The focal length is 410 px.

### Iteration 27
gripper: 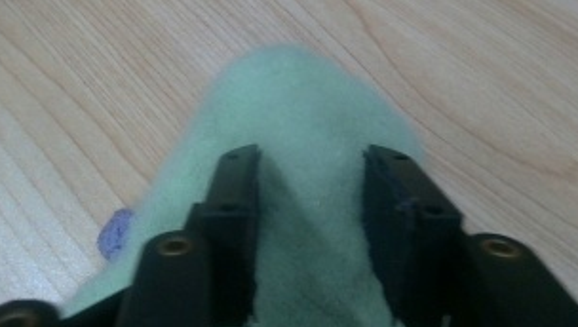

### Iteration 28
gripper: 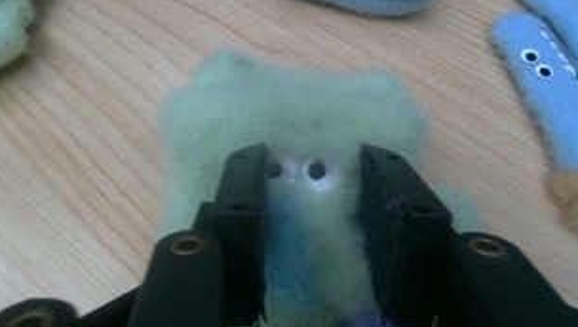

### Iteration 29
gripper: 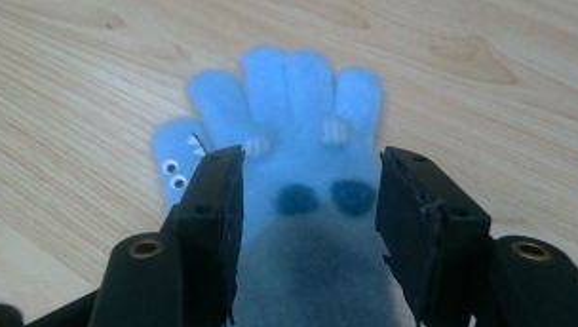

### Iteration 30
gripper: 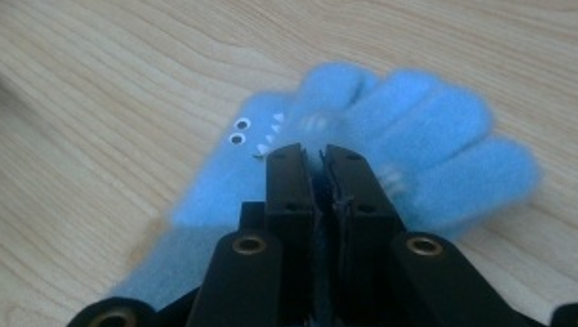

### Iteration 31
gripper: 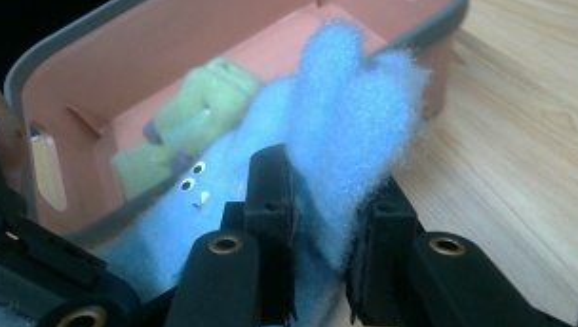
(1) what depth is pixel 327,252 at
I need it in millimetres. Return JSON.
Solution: {"estimate_mm": 86}
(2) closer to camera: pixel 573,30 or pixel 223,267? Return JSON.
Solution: {"estimate": "pixel 223,267"}
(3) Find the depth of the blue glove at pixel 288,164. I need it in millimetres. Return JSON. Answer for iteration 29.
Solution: {"estimate_mm": 141}
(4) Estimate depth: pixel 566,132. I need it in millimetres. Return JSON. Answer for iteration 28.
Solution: {"estimate_mm": 123}
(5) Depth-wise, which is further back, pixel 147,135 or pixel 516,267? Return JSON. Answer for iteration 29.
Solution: {"estimate": "pixel 147,135"}
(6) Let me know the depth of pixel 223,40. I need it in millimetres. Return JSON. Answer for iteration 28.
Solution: {"estimate_mm": 147}
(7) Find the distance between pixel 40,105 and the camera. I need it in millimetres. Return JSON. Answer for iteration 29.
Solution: {"estimate_mm": 160}
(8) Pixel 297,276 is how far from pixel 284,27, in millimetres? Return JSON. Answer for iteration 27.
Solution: {"estimate_mm": 91}
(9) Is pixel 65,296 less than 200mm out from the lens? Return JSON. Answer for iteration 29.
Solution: {"estimate": true}
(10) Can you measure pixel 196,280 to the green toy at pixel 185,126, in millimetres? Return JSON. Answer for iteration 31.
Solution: {"estimate_mm": 266}
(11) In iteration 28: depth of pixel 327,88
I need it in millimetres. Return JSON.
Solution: {"estimate_mm": 105}
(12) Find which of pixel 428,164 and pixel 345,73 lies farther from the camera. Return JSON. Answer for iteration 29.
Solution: {"estimate": "pixel 345,73"}
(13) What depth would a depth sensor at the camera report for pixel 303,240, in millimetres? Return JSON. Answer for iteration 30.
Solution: {"estimate_mm": 79}
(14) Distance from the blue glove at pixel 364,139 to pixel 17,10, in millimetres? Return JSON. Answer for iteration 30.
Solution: {"estimate_mm": 196}
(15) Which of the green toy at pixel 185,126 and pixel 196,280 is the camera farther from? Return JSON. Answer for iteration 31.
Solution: {"estimate": "green toy at pixel 185,126"}
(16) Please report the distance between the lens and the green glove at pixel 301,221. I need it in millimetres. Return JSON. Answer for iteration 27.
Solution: {"estimate_mm": 100}
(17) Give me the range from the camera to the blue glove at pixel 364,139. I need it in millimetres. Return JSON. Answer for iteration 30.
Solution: {"estimate_mm": 120}
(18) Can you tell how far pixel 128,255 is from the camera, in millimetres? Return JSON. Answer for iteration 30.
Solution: {"estimate_mm": 136}
